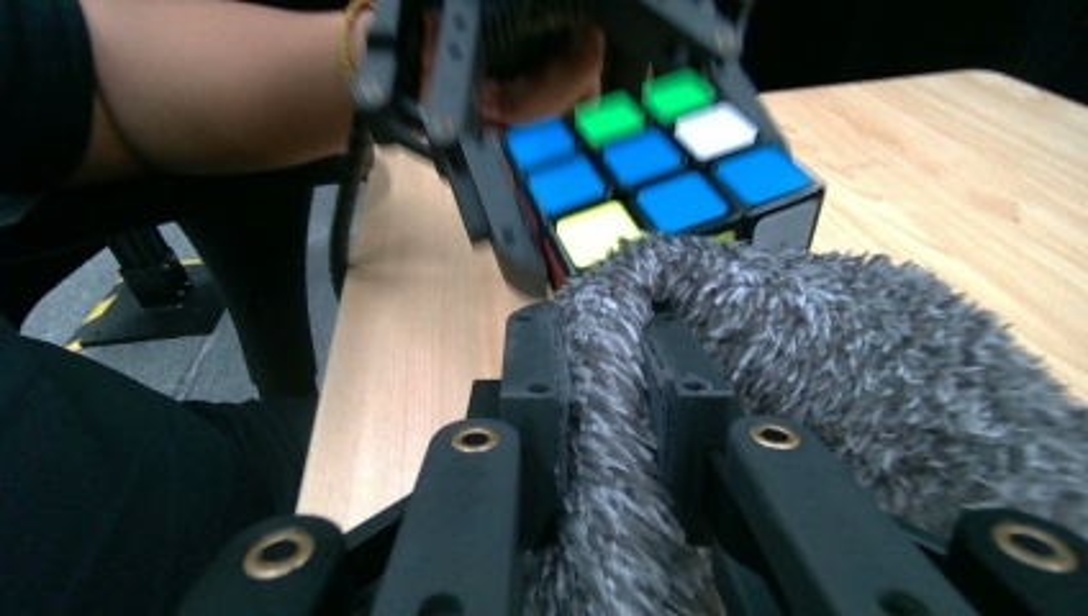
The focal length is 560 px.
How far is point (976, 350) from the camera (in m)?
0.082
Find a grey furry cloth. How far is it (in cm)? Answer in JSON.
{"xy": [796, 347], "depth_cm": 8.3}
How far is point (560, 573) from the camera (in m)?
0.070
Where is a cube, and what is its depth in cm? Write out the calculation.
Location: (655, 160)
Opposite edges: (520, 193), (787, 152)
Apparent size = √((787 − 520)² + (193 − 152)²) = 270 px
True size ≈ 6.2 cm
Depth = focal length × true size ÷ apparent size = 560 × 6.2 ÷ 270 = 12.9 cm
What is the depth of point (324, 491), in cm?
22.4
